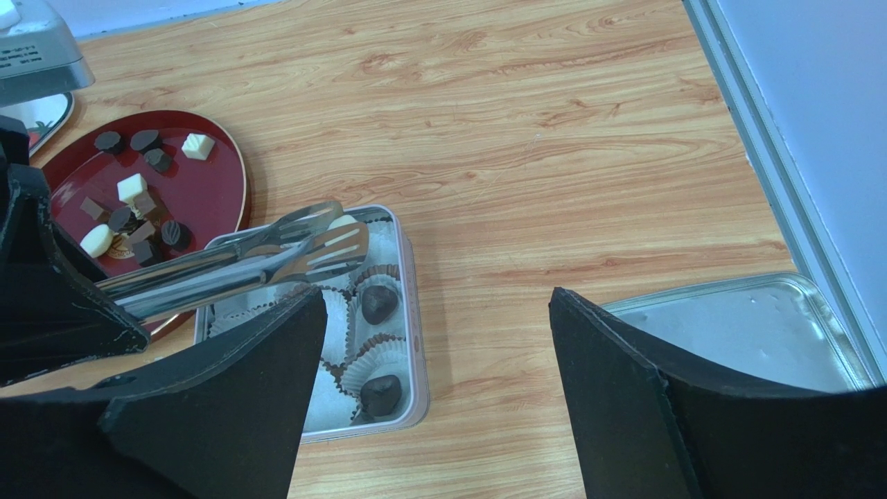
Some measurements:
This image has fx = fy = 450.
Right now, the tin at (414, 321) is 23 centimetres from the gripper tips.
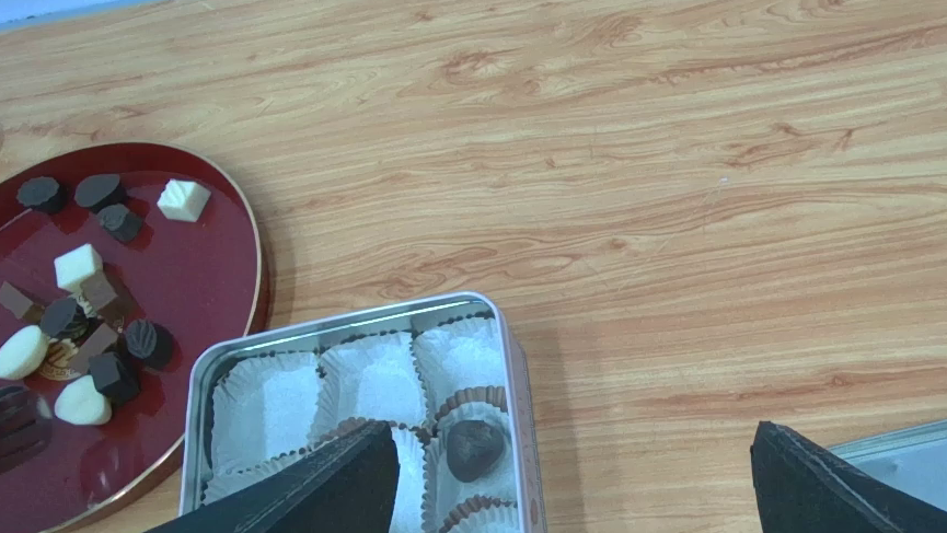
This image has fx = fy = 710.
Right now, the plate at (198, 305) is 42 centimetres from the gripper tips.
